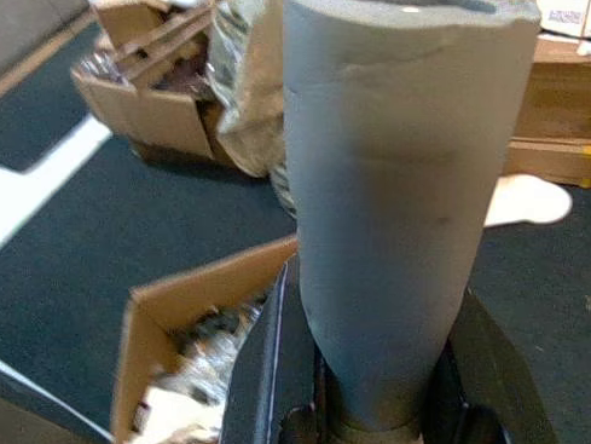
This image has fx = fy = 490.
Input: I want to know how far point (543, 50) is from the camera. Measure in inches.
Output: Around 34.6 in.
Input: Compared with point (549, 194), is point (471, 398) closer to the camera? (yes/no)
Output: Yes.
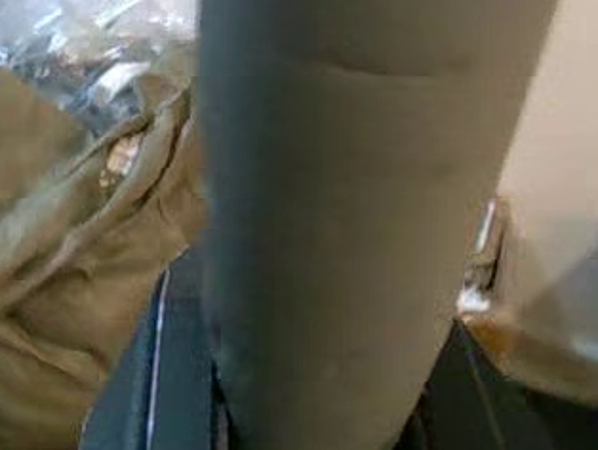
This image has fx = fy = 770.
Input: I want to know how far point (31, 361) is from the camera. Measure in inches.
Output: Around 33.5 in.
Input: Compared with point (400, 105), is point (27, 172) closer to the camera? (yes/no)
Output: No.
